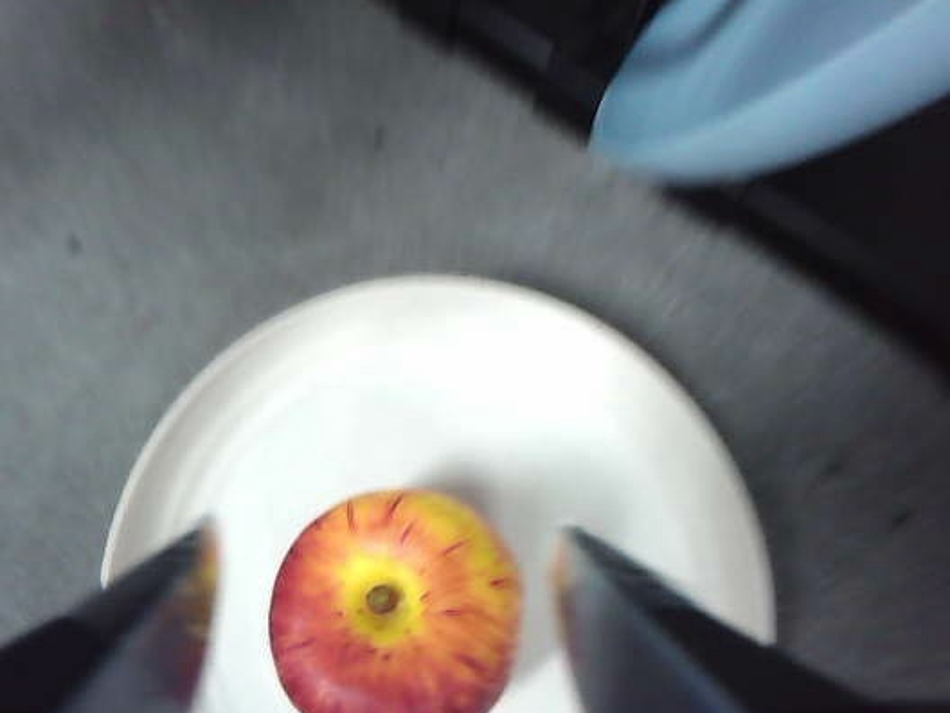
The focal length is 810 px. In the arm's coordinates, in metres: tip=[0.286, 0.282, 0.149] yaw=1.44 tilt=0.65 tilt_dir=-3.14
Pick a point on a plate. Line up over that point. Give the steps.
Plate: at (339, 389)
Where the gripper would land: (426, 578)
Error right in the image: about -0.030 m
Error up in the image: about 0.064 m
Image right, in the arm's axes = (cos(yaw), sin(yaw)) = (cos(1.44), sin(1.44)) = (0.130, 0.991)
Image up, in the arm's axes = (-sin(yaw), cos(yaw)) = (-0.991, 0.130)
Move = error right * image right + error up * image up = -0.030 * (0.130, 0.991) + 0.064 * (-0.991, 0.130) = (-0.067, -0.021) m
New position = tip + move = (0.286, 0.282) + (-0.067, -0.021) = (0.219, 0.261) m
Distance to move = sqrt((-0.067)^2 + (-0.021)^2) = 0.070 m
Lined up to begin with (within 0.02 m)? 0.070 >= 0.02, so no
